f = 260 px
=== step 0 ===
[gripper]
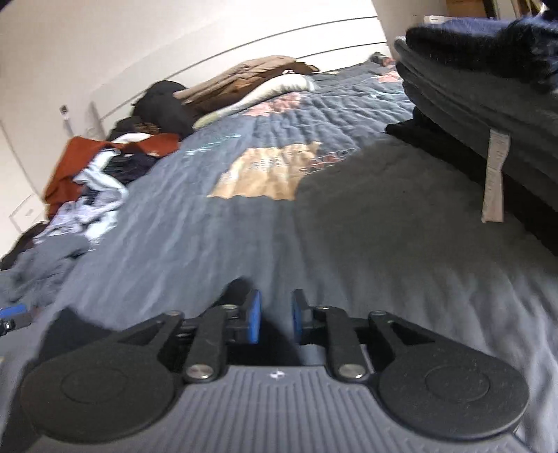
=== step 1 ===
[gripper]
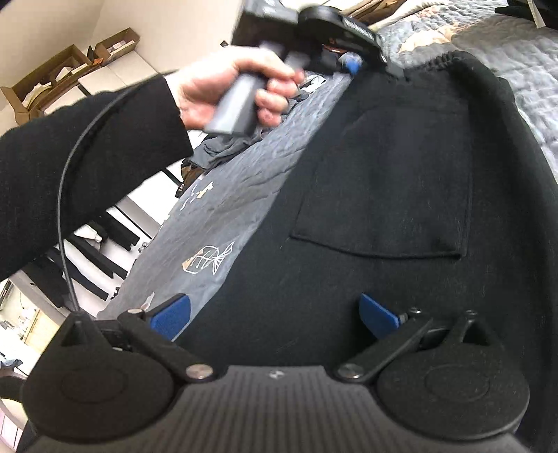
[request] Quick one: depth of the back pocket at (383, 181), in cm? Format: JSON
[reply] {"result_cm": 18.1}
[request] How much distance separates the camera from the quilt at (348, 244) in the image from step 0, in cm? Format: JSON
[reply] {"result_cm": 24.3}
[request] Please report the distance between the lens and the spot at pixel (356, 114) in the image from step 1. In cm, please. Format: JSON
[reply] {"result_cm": 24.6}
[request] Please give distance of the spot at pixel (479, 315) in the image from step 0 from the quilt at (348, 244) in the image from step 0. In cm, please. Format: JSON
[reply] {"result_cm": 14.0}
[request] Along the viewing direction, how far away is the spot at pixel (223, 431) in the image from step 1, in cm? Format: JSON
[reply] {"result_cm": 3.8}
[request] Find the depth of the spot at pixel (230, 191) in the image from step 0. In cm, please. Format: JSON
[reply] {"result_cm": 43.7}
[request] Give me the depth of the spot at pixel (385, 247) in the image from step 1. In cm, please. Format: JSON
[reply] {"result_cm": 15.4}
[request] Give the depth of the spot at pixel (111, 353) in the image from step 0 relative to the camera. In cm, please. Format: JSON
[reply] {"result_cm": 5.5}
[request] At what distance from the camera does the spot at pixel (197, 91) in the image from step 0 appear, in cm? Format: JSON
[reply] {"result_cm": 92.4}
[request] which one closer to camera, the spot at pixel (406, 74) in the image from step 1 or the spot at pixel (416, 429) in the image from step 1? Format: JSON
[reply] {"result": "spot at pixel (416, 429) in the image from step 1"}
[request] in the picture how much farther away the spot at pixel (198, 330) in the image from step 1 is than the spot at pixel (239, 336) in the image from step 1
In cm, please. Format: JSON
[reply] {"result_cm": 3.1}
